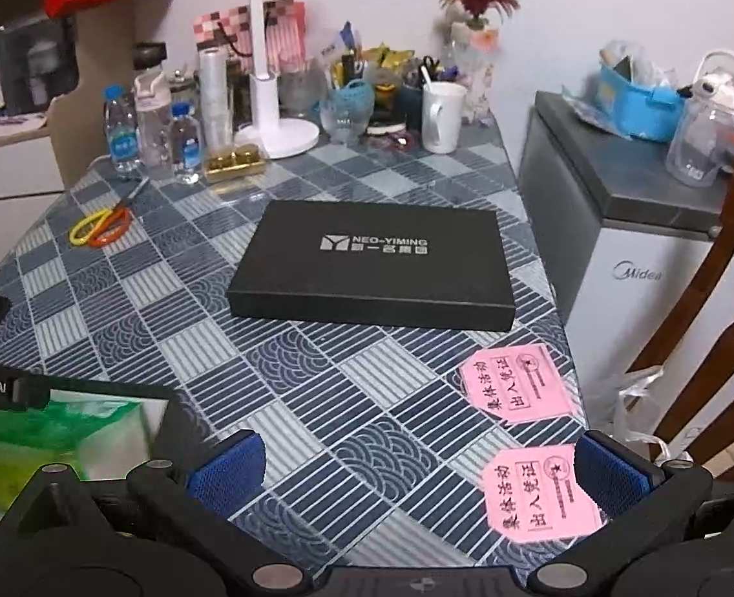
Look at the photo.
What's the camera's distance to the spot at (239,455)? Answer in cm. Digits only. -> 11.9
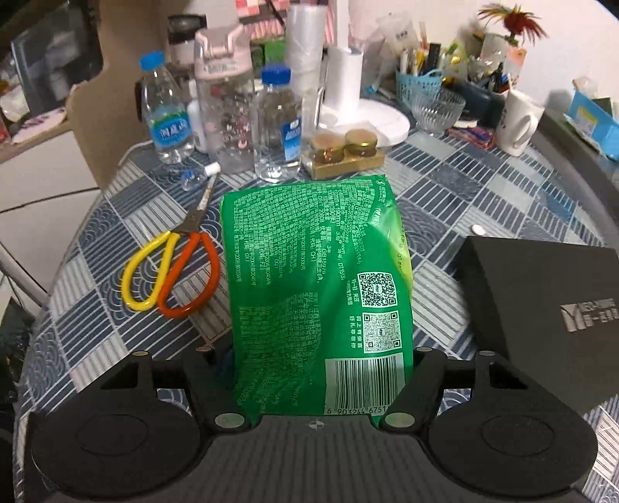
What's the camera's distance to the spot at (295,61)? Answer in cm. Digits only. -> 29.9
